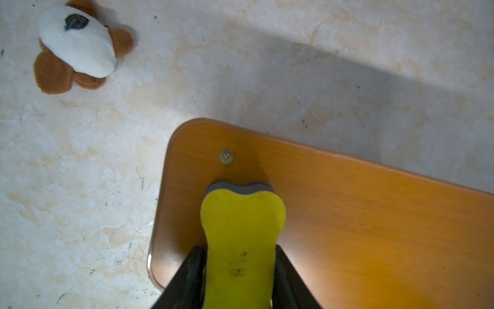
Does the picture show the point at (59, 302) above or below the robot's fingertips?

below

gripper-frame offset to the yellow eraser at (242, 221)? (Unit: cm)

right 0.1 centimetres, up 3.1 centimetres and back 0.9 centimetres

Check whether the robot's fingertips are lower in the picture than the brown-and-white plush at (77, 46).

yes

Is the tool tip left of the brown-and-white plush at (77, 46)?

no

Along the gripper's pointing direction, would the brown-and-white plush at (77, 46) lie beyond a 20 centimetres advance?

no

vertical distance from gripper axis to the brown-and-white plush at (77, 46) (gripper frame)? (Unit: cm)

up 10.3 centimetres

